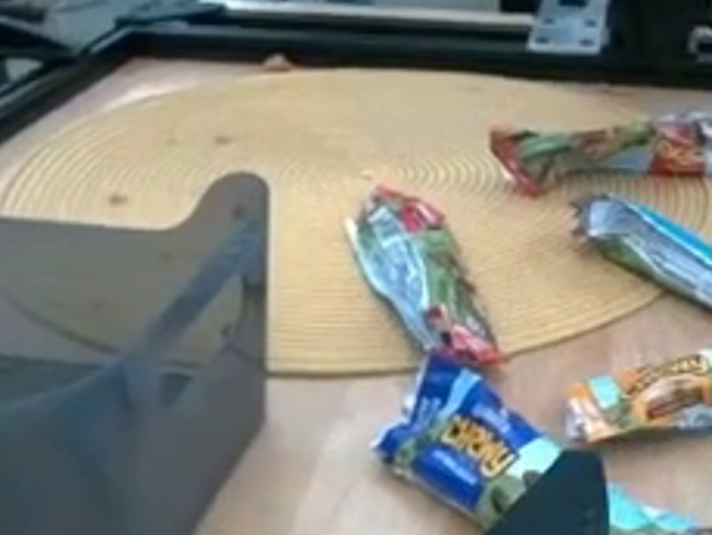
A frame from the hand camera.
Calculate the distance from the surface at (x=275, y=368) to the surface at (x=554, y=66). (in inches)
About 14.9 inches, straight-line.
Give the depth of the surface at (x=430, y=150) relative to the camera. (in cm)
Depth: 56.5 centimeters.
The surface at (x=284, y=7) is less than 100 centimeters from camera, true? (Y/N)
Y.
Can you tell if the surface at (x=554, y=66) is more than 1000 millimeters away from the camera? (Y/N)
N.
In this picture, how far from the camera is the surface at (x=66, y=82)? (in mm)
Looks like 674 millimeters.
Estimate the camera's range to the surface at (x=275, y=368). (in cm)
Approximately 38.3 centimeters.
